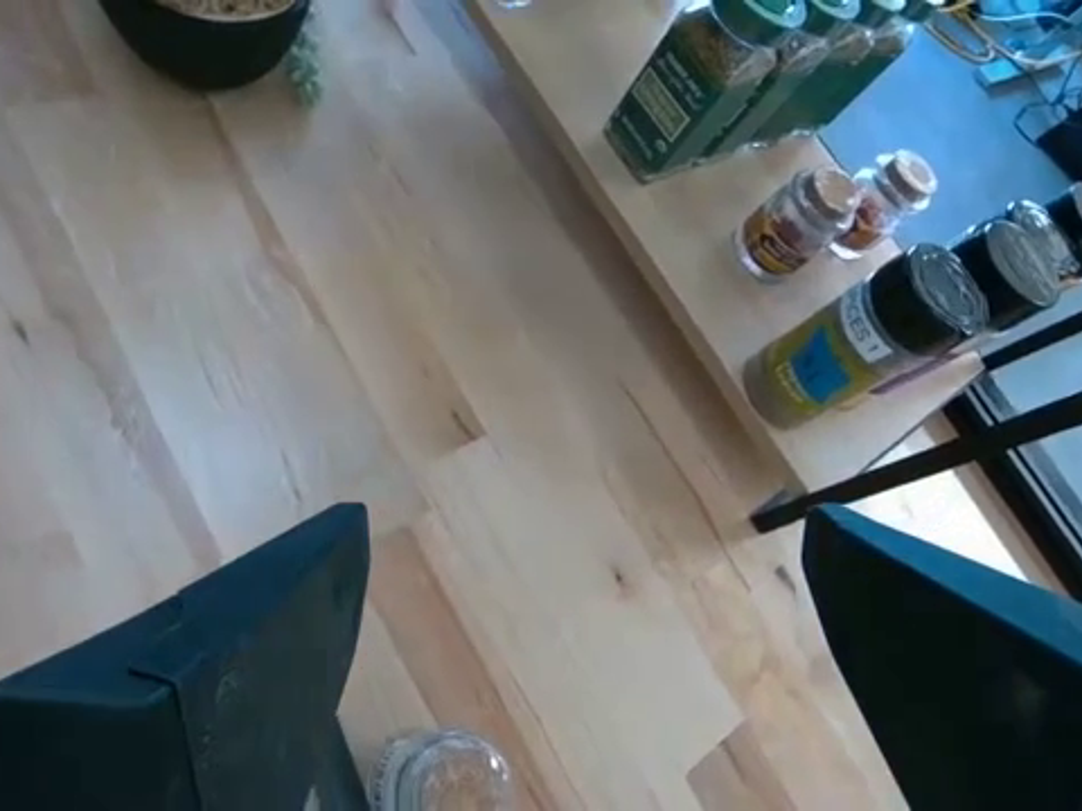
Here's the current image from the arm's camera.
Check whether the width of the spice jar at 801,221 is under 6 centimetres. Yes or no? Yes.
